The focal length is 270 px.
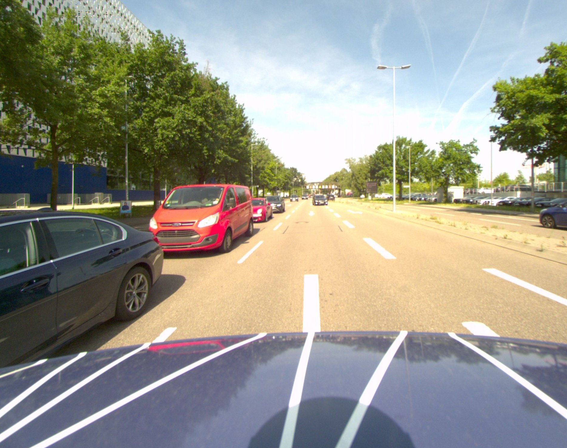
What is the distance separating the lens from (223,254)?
7493mm

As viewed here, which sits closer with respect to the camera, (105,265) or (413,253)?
(105,265)

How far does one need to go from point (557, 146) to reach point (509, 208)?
258 inches

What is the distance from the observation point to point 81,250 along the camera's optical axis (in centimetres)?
383

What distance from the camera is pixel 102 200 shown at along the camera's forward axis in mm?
36614

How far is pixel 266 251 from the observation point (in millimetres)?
8316

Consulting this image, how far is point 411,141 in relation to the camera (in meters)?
54.4

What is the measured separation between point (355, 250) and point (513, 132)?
63.1ft

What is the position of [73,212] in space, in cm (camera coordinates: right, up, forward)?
(-1649, 103, 2373)

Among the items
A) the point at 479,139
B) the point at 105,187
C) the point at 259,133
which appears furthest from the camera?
the point at 259,133

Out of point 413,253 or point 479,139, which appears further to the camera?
point 479,139

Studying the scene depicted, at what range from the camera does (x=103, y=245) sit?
12.6ft

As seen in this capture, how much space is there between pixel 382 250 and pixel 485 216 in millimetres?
16068

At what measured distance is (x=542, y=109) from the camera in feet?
50.1

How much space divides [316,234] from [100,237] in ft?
28.2

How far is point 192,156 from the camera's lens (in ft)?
80.9

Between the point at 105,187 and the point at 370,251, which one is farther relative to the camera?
the point at 105,187

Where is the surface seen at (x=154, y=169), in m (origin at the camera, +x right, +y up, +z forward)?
(-11.50, 5.02, 25.89)

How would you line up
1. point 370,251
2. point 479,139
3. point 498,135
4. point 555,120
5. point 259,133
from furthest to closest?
point 259,133 → point 479,139 → point 498,135 → point 555,120 → point 370,251

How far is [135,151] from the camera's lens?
25.8 meters

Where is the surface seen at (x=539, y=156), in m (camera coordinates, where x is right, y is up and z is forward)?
(21.04, 5.41, 19.81)

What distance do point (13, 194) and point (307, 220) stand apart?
29.0 m

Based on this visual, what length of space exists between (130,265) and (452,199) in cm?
4598
